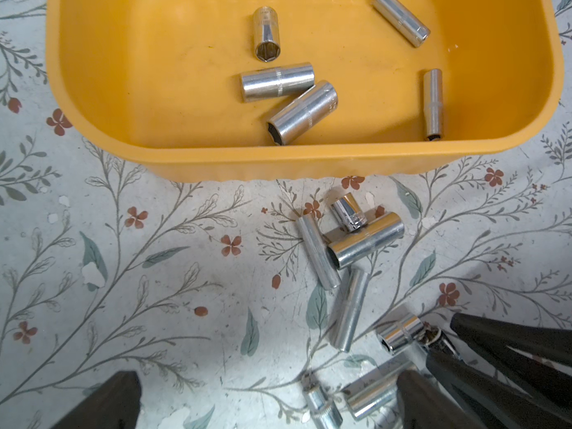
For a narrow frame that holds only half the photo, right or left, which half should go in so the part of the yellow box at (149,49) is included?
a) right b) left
b) left
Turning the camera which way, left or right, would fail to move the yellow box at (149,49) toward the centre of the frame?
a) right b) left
a) right
